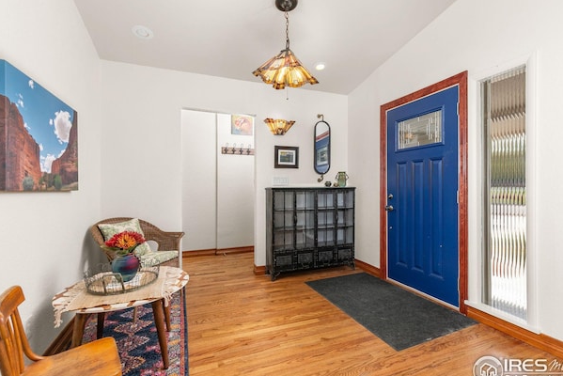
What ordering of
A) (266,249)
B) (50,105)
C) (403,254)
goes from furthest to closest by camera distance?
(266,249), (403,254), (50,105)

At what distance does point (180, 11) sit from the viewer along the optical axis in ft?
8.76

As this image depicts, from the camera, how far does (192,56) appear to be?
11.0 feet

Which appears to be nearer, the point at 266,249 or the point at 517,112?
the point at 517,112

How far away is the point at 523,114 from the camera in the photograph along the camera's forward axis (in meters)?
2.19

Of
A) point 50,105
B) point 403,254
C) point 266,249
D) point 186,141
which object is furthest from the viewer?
point 186,141

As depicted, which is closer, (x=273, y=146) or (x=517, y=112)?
(x=517, y=112)

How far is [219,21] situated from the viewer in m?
2.82

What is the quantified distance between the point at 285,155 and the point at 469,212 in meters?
2.42

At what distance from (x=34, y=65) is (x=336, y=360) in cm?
279

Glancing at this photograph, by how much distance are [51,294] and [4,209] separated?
0.88 metres

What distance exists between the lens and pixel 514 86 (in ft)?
7.43

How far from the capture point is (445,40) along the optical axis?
2815 mm

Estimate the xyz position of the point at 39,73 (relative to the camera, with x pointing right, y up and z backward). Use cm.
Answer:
(-158, 75, -184)

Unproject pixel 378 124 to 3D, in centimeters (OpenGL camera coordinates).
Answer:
(134, 87, -375)

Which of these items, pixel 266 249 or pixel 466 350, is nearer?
pixel 466 350

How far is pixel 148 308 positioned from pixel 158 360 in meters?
1.02

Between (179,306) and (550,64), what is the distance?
3.82 metres

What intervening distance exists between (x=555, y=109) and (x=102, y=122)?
4364mm

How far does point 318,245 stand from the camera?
3.90 meters

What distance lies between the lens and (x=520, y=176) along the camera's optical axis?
220cm

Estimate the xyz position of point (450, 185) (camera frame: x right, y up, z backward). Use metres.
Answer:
(1.73, 0.02, -2.75)

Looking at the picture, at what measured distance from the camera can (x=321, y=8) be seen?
269cm
